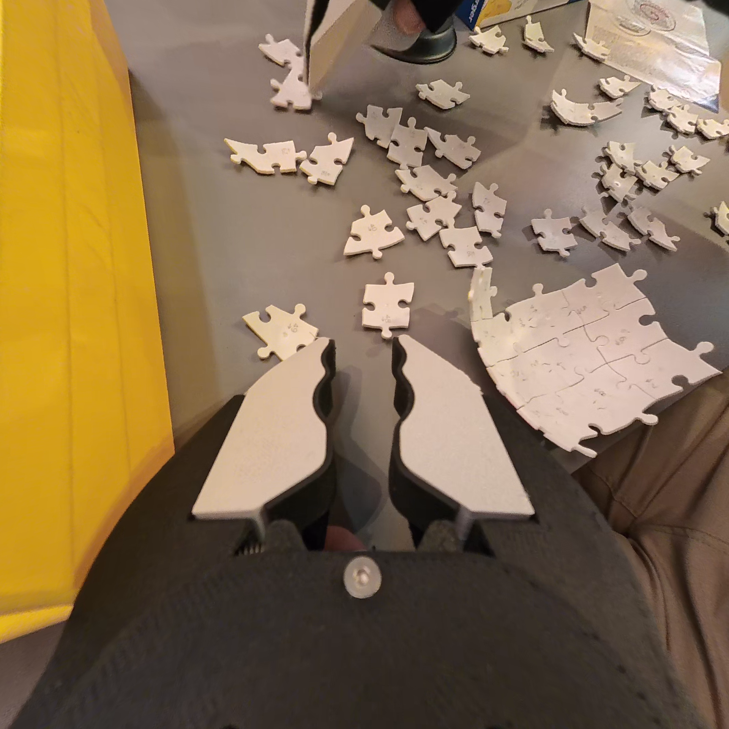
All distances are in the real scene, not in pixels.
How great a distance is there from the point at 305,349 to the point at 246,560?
0.245 feet

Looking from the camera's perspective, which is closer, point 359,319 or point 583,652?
point 583,652

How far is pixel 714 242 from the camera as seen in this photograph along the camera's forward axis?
0.241 m

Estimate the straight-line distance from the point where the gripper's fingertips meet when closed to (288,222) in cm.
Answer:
9.2

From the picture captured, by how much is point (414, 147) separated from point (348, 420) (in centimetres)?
19.6

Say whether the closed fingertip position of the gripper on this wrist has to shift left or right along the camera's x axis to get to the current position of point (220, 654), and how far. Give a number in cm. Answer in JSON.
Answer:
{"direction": "left", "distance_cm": 2.0}

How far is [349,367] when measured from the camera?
0.158m

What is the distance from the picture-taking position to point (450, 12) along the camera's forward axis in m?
0.171

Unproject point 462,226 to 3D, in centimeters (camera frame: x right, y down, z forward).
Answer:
(6.5, -9.1, 20.1)

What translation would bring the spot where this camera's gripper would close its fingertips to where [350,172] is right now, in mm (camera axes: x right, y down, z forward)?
(-9, -115, 56)

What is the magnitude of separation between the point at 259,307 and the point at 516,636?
155 mm

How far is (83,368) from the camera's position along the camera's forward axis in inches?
2.64

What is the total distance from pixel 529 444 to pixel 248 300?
0.141m

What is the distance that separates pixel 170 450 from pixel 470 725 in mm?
123

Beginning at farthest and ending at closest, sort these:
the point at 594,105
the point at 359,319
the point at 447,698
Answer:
the point at 594,105
the point at 359,319
the point at 447,698

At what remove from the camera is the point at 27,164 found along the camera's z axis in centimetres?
6.1

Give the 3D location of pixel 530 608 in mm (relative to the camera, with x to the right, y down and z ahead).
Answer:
(25, 36, 45)

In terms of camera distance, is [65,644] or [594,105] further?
[594,105]

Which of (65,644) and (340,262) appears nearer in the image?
(65,644)

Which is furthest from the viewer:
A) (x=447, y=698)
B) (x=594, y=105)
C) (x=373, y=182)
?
(x=594, y=105)

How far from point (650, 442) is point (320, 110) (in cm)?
35.8

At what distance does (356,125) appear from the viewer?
21.3cm

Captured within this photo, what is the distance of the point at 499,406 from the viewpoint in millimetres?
89

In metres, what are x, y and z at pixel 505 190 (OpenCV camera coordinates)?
(0.101, -0.124, 0.218)

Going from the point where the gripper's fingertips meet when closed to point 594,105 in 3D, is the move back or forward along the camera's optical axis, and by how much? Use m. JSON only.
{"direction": "forward", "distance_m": 0.119}

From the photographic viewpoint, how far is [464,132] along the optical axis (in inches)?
9.06

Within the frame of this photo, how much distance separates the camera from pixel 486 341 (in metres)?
0.157
